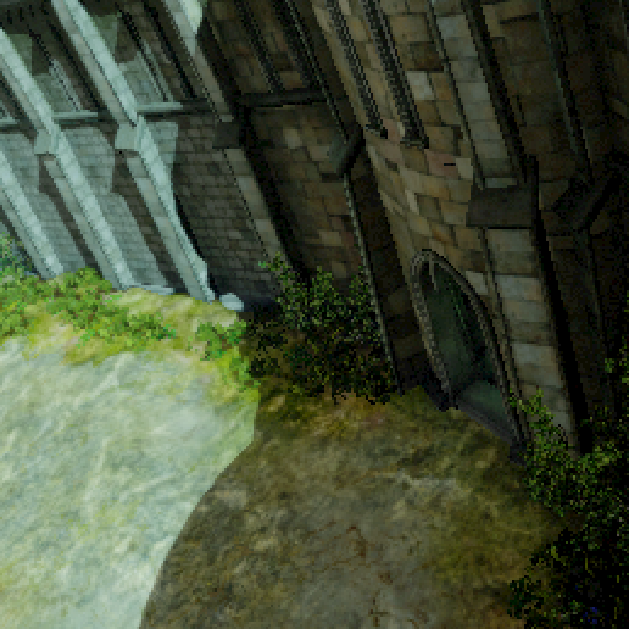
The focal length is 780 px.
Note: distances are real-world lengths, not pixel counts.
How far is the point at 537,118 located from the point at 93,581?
11.6 m

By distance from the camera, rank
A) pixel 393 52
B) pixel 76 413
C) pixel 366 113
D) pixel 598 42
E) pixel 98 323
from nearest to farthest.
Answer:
1. pixel 598 42
2. pixel 393 52
3. pixel 366 113
4. pixel 76 413
5. pixel 98 323

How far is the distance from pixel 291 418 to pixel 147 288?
8464 millimetres

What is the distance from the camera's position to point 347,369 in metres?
17.7

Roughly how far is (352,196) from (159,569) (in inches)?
301

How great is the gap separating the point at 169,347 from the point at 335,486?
7.15 m

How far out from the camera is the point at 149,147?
64.0 feet

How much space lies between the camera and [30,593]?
15768mm

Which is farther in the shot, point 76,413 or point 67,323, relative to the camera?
point 67,323

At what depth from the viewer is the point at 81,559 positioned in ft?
52.3

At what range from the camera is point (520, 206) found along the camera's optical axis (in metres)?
10.4

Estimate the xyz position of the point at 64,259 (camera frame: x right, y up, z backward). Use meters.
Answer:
(-8.23, 1.97, -26.07)

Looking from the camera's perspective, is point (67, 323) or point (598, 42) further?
point (67, 323)

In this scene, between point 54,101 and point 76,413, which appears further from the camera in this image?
point 54,101

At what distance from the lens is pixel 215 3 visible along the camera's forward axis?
50.5 ft

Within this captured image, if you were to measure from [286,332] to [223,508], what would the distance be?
5.11 metres

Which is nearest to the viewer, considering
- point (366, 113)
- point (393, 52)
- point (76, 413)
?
point (393, 52)

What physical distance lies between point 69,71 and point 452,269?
12.4 m

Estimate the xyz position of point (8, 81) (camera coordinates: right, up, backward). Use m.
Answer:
(-8.33, 6.42, -20.77)

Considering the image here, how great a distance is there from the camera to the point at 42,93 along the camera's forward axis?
21040mm

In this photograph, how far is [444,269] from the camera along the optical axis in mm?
12956

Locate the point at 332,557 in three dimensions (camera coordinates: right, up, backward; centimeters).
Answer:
(34, -404, -1428)

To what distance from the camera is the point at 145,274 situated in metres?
23.7
